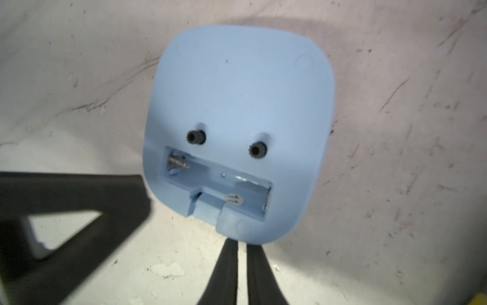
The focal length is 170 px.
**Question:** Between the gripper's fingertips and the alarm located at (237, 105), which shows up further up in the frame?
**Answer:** the alarm located at (237, 105)

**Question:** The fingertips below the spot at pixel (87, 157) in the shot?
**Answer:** yes

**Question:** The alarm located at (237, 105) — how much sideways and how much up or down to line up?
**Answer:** 0.2 cm to the left and 7.0 cm up

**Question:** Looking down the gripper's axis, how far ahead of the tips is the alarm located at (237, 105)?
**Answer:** around 1.3 cm

